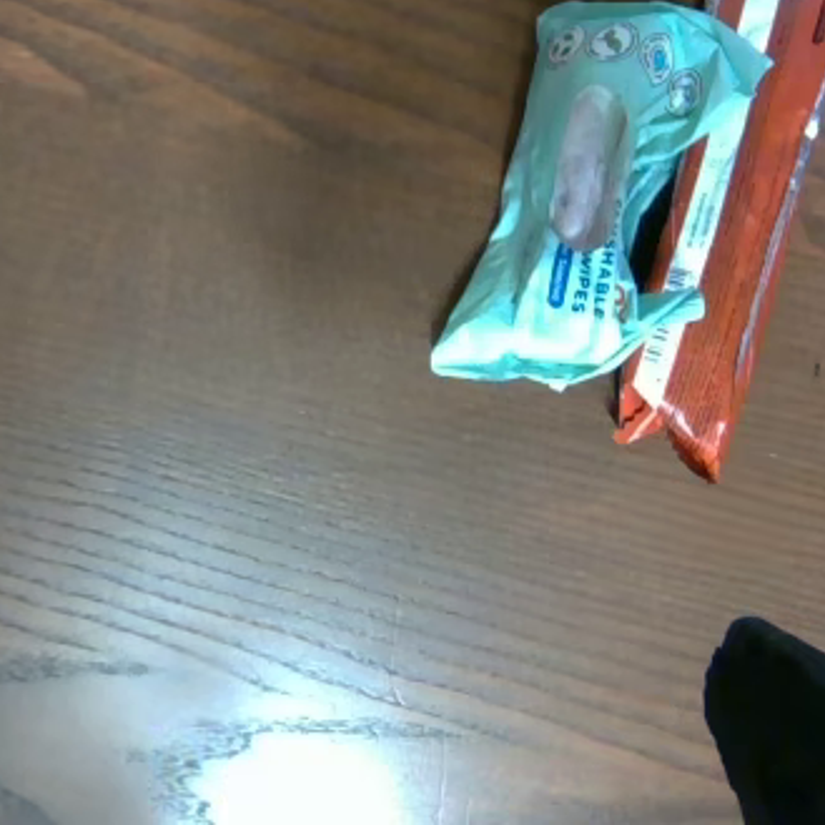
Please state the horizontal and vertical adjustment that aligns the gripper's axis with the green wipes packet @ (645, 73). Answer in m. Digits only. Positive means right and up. [0.092, 0.049]
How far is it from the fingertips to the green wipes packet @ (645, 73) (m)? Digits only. 0.196
